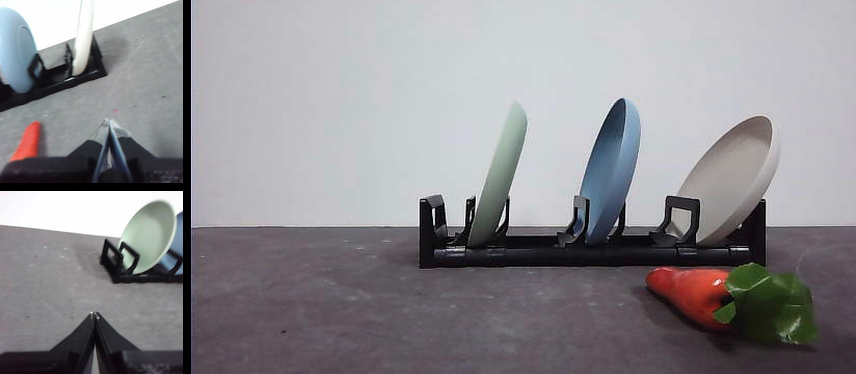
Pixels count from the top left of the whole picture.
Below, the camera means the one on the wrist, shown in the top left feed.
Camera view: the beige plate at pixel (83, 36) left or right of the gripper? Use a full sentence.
To reach the beige plate at pixel (83, 36), the hand has to go left.
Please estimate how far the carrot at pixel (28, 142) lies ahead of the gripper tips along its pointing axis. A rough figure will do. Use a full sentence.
Along where the gripper points, the separation between its tips and the carrot at pixel (28, 142) is 0.13 m.
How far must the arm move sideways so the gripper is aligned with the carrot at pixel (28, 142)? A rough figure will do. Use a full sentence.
Taken left-right from the claw, the carrot at pixel (28, 142) is located 0.14 m to the left.
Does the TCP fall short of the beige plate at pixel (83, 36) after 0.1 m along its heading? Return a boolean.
True
